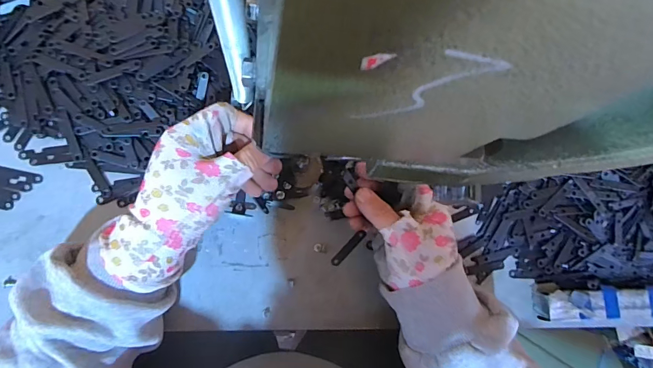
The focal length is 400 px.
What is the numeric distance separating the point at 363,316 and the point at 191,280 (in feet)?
0.553

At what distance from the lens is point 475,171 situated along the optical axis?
0.195m

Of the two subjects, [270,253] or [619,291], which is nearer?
[270,253]

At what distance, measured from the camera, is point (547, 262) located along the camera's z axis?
0.429m

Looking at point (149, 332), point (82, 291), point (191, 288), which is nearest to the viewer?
point (82, 291)

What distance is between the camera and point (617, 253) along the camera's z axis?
1.451 feet

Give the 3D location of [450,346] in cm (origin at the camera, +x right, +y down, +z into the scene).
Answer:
(9.6, 12.5, 31.1)

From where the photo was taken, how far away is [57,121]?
1.186 feet

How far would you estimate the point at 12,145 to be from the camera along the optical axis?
0.357 meters

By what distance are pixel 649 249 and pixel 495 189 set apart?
195 millimetres

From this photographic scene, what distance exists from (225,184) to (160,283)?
3.46 inches

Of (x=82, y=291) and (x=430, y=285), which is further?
(x=430, y=285)

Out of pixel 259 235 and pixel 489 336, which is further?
pixel 259 235

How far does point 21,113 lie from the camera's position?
0.357 m

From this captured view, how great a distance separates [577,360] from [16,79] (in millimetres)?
1172

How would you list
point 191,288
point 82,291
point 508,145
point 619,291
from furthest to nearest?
point 619,291, point 191,288, point 82,291, point 508,145

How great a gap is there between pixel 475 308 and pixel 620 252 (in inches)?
9.46

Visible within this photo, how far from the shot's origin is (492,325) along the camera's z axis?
12.30 inches

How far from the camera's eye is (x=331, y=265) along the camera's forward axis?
1.299 ft

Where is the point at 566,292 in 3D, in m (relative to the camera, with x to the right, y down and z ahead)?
(0.243, 0.110, 0.408)

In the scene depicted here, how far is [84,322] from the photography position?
0.276m

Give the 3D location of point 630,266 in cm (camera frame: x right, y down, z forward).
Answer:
(33.7, 9.1, 44.5)

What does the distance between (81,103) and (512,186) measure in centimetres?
43.8
